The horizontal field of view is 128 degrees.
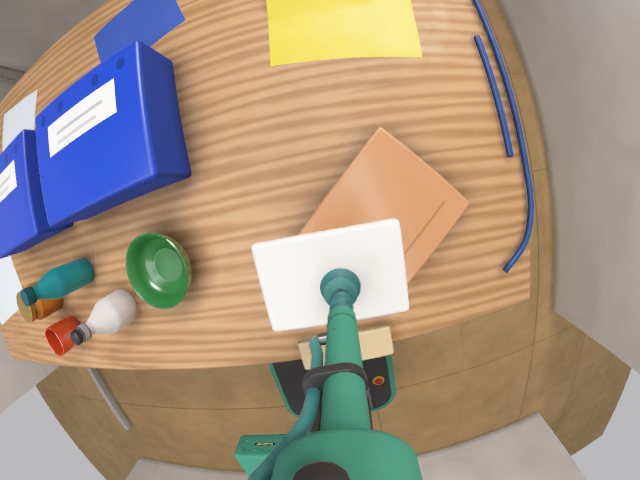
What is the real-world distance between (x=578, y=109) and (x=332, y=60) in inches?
45.77

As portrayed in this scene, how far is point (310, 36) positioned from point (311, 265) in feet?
1.214

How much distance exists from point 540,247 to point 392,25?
1.368 m

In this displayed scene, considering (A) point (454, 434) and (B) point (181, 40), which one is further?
(A) point (454, 434)

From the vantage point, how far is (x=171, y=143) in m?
0.366

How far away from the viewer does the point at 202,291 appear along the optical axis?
46.6 centimetres

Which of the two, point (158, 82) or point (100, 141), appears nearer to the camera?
point (100, 141)

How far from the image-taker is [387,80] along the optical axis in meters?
0.382

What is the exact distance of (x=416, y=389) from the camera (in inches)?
54.00

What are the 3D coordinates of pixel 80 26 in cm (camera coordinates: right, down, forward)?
(-55.8, -49.8, 36.3)

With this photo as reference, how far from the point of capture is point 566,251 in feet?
3.522

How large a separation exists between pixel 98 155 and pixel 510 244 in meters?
0.673

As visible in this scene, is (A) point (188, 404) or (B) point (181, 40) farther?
(A) point (188, 404)

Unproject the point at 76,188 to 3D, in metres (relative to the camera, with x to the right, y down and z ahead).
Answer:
(-0.378, -0.080, 0.327)

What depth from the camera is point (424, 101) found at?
15.17 inches

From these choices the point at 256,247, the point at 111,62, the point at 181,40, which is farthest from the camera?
the point at 181,40

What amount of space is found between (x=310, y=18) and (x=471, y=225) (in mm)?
426

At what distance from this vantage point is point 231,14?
0.366 metres

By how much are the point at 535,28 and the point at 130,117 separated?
5.127 ft

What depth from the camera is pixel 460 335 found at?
4.244 ft

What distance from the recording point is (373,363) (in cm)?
105.2

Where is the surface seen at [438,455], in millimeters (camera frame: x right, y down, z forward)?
(802, 1458, 1439)

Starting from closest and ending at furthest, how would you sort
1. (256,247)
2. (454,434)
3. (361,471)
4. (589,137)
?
(361,471)
(256,247)
(589,137)
(454,434)
